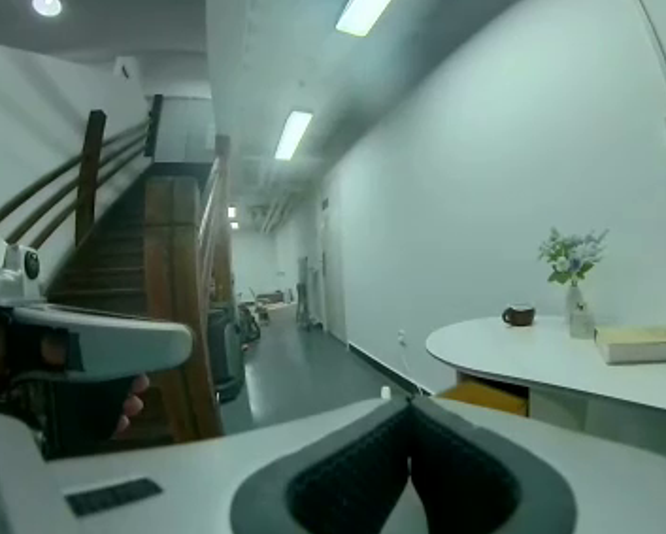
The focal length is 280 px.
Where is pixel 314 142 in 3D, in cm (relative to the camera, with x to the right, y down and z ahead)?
(-28.2, -153.7, 345.5)

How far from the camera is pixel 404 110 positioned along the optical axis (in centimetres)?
180.0

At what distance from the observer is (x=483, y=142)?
1145 mm

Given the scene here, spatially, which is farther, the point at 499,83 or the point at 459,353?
the point at 499,83

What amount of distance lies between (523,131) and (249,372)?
2855 mm

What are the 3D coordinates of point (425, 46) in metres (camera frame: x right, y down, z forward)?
(0.518, -1.457, 1.514)

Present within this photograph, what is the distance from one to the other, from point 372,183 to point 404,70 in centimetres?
93.1

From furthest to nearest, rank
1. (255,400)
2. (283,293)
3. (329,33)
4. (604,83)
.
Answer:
(283,293)
(255,400)
(329,33)
(604,83)

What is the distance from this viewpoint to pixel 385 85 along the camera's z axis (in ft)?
6.71

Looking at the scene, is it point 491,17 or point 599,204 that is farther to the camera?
point 491,17

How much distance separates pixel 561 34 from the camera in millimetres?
674

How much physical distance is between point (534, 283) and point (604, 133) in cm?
63.2

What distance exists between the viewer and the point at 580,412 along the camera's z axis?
39.8 cm

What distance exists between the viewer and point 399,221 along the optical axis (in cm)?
195.0

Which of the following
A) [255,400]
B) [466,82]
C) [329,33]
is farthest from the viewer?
[255,400]

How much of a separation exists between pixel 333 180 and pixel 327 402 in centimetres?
244.6

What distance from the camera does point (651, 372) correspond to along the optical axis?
301 mm

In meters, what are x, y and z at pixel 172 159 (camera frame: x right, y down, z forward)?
(-2.617, -1.655, 4.369)

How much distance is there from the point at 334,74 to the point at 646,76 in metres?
2.20

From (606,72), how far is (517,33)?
50.9cm

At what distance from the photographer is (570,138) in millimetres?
731

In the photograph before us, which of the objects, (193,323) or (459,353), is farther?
(193,323)

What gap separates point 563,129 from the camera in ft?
2.47
